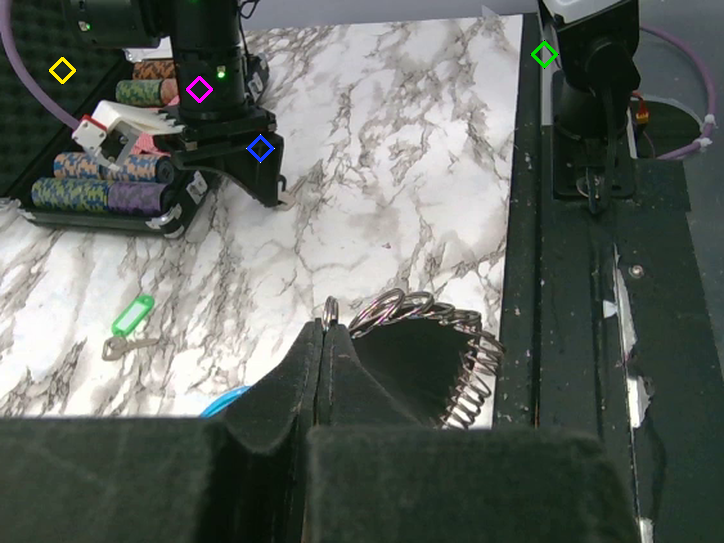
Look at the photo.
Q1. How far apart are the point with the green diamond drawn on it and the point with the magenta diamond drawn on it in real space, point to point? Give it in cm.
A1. 43.3cm or so.

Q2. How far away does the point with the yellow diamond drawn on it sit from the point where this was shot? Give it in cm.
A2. 63.9cm or so.

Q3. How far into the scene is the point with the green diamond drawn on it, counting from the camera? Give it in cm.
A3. Somewhere near 62.1cm.

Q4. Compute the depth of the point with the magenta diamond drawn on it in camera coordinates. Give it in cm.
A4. Looks like 40.3cm.

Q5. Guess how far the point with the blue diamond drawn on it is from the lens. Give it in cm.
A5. It's 45.4cm away.

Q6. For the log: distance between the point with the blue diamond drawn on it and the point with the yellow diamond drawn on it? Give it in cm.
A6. About 38.1cm apart.

